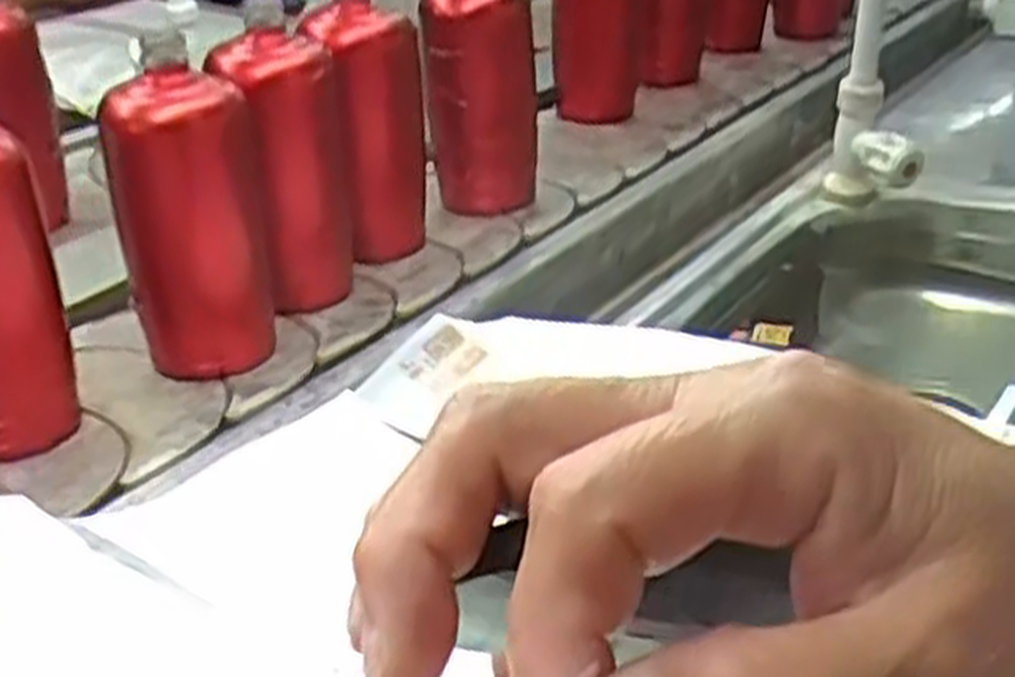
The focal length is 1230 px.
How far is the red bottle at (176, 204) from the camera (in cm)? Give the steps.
Endpoints: (159, 30), (213, 380)
Actual span ≈ 21.2 cm
Apparent span = sqrt((213 - 159)^2 + (380 - 30)^2) = 354 px
Depth = focal length * actual span / apparent span = 1230 * 21.2 / 354 = 73.7 cm
